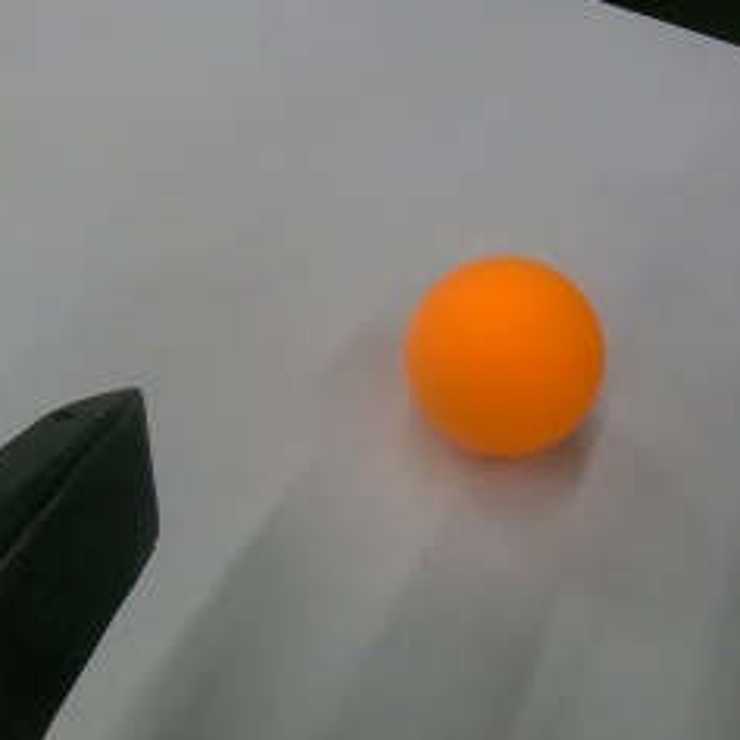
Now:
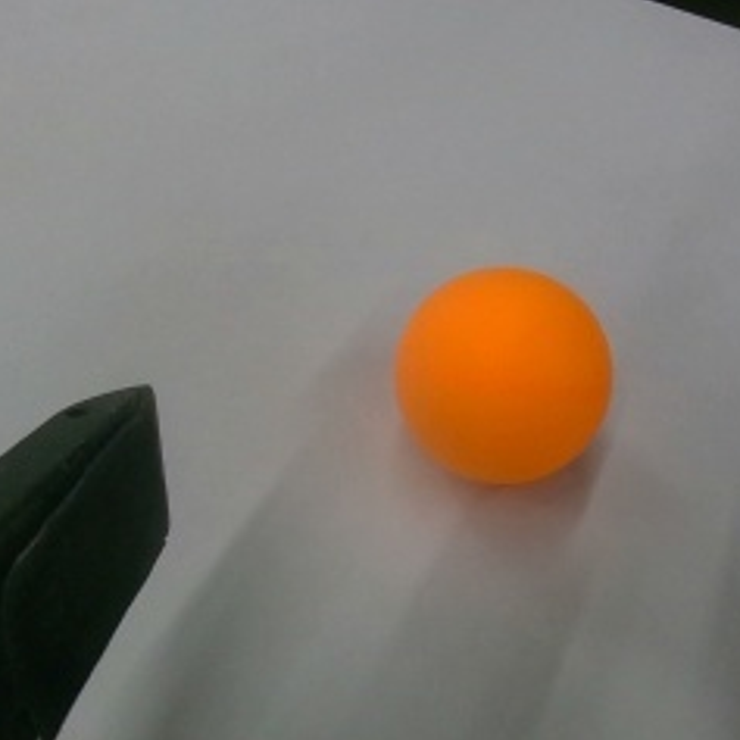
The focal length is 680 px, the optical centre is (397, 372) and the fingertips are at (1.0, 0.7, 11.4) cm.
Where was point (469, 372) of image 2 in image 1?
[473, 351]
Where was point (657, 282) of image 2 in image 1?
[649, 277]
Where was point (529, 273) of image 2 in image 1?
[529, 262]
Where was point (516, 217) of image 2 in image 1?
[516, 217]
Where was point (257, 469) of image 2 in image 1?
[269, 459]
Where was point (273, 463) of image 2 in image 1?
[284, 451]
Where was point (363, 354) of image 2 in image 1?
[373, 344]
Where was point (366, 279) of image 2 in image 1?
[373, 276]
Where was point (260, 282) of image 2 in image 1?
[270, 282]
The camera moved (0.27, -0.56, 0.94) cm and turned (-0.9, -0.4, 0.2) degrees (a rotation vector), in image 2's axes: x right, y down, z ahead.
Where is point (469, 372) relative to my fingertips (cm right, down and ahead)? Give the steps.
In image 1: (473, 351)
Lens distortion: small
Corrected for the turn = (473, 351) rotated by (0.9, 0.4, -0.2) degrees = (478, 340)
Shift in y = 340 - 372 = -32 px
Pixels from centre = 340 - 372 = -32 px
Depth = (focal length × move down - pixels from centre × move ahead) / shift = (680 × (-0.56) - (-32) × 0.94) / (-32) = (-380.8 - (-30.08)) / (-32) = -350.72 / (-32) = 11.0 cm
Right of the camera = (x - centre x) × depth / focal length = (469 - 397) × 11.0 / 680 = 1.2 cm
Down from the camera = (y - centre y) × depth / focal length = (372 - 372) × 11.0 / 680 = 0.0 cm
From the fingertips = (right, down, depth) - fingertips = (1.2, 0.0, 11.0) - (1.0, 0.7, 11.4) = (0.2, -0.7, -0.4) cm
Between the fingers? yes
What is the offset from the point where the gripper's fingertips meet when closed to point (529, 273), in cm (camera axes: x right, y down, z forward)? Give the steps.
In image 1: (529, 262)
Lens distortion: small
Corrected for the turn = (529, 262) rotated by (0.9, 0.4, -0.2) degrees = (534, 250)
Shift in y = 250 - 273 = -23 px
Pixels from centre = 250 - 372 = -122 px
Depth = (focal length × move down - pixels from centre × move ahead) / shift = (680 × (-0.56) - (-122) × 0.94) / (-23) = (-380.8 - (-114.68)) / (-23) = -266.12 / (-23) = 11.6 cm
Right of the camera = (x - centre x) × depth / focal length = (529 - 397) × 11.6 / 680 = 2.3 cm
Down from the camera = (y - centre y) × depth / focal length = (273 - 372) × 11.6 / 680 = -1.7 cm
From the fingertips = (right, down, depth) - fingertips = (2.3, -1.7, 11.6) - (1.0, 0.7, 11.4) = (1.3, -2.4, 0.2) cm
Between the fingers? no
